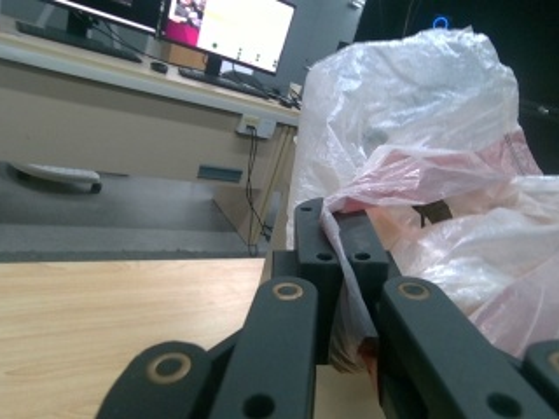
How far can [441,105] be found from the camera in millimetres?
179

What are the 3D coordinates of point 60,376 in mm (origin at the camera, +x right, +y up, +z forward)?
(-211, -161, 367)

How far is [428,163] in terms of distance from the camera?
0.496 ft

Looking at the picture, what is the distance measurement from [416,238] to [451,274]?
2.0 centimetres

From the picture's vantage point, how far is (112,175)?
7.262 ft

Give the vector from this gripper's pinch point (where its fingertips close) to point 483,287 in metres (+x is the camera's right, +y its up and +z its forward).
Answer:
(0.060, -0.020, 0.019)

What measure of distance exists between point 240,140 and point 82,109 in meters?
0.624

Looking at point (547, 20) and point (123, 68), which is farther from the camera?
point (123, 68)

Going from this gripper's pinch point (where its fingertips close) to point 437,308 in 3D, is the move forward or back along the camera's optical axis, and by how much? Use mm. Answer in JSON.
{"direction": "back", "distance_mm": 48}

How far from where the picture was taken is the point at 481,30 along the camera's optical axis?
1340 mm

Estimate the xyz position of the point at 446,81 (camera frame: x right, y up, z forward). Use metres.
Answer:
(0.083, 0.064, 0.185)

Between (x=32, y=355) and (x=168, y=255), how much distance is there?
1.321 m

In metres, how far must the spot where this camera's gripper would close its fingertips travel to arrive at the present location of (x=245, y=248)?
1.851

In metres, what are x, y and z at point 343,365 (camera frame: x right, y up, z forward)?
(0.014, -0.035, 0.084)

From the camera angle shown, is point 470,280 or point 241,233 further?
point 241,233

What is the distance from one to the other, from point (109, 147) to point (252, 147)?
59.6 cm

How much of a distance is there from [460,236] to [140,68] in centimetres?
154.9

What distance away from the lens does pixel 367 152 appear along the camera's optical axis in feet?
0.534

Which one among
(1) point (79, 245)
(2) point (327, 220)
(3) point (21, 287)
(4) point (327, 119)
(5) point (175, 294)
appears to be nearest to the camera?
(2) point (327, 220)

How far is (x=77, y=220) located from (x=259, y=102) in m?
0.963

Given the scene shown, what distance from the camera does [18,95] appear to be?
4.103ft

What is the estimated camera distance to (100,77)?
51.74 inches

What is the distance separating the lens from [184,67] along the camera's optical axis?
73.17 inches

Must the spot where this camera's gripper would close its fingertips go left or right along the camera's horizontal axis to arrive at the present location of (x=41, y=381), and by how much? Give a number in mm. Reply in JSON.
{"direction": "left", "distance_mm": 234}

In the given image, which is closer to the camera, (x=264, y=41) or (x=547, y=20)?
(x=547, y=20)

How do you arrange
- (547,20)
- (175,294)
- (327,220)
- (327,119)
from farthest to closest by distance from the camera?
1. (547,20)
2. (175,294)
3. (327,119)
4. (327,220)

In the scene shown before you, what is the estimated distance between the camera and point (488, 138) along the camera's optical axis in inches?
7.14
